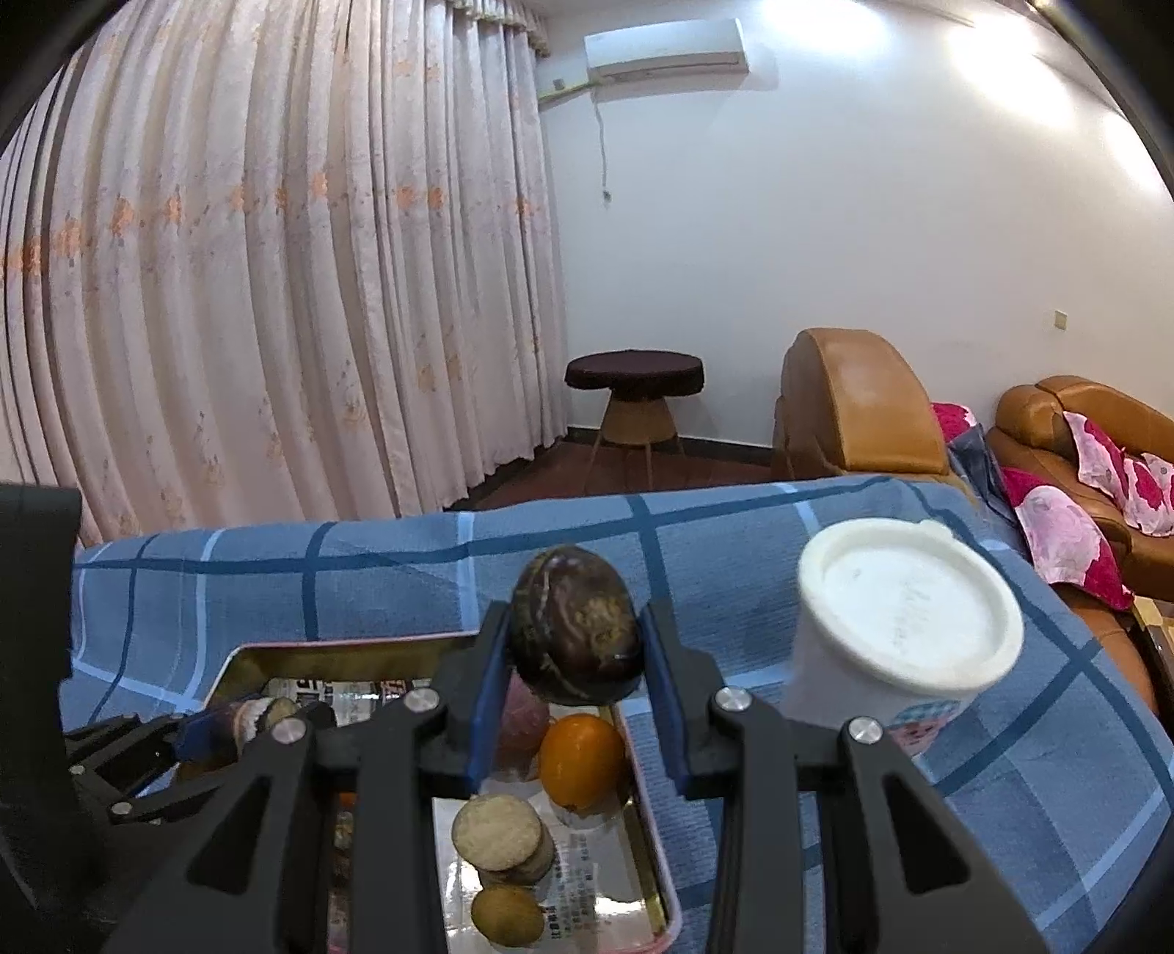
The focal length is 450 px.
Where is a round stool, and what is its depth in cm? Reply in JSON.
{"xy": [635, 386], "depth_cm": 183.4}
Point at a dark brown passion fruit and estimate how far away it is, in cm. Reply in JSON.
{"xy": [577, 624], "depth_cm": 10.2}
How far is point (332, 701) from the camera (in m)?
0.202
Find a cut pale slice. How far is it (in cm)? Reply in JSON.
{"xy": [500, 834], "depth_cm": 12.3}
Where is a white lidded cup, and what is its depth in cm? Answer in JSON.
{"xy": [903, 632], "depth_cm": 11.5}
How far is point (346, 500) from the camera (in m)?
1.349
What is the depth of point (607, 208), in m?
1.987
